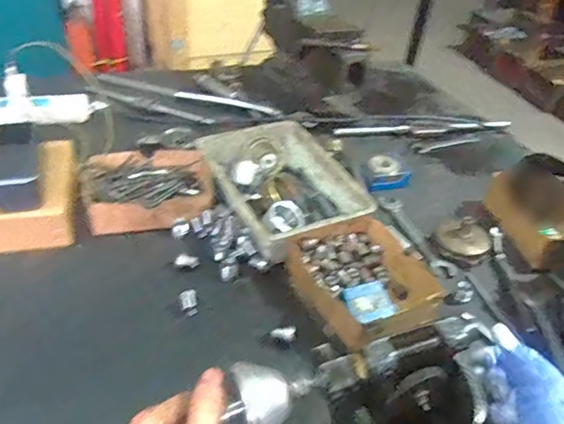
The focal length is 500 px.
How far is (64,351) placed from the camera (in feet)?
1.838

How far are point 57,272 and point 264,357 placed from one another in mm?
279

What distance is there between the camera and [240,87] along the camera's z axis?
1.036 metres

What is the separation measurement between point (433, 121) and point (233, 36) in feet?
4.818

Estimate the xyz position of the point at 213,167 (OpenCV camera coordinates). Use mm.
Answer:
(-98, -64, 719)

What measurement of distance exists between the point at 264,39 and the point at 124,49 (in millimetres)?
1275

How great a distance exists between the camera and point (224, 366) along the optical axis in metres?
0.535

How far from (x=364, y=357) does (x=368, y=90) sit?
36.15 inches

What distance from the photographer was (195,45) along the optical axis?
227.0cm

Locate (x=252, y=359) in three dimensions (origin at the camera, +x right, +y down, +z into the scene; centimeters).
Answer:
(-3.2, 15.8, 53.8)

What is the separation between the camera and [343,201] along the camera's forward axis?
719 millimetres

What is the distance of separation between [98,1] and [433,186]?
190.4 centimetres

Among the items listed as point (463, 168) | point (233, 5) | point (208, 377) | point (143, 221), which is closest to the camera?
point (208, 377)

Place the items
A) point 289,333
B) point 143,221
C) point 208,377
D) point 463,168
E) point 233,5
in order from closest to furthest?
point 208,377 → point 289,333 → point 143,221 → point 463,168 → point 233,5

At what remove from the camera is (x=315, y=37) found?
987 millimetres

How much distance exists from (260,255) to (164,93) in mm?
476

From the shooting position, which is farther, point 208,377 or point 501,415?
point 501,415

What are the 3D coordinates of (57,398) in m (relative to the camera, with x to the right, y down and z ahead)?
(-0.234, 0.194, 0.520)

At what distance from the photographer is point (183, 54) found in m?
2.311

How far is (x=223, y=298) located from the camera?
0.606 metres

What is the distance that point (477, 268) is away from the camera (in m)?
0.681

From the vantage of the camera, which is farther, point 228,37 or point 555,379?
point 228,37
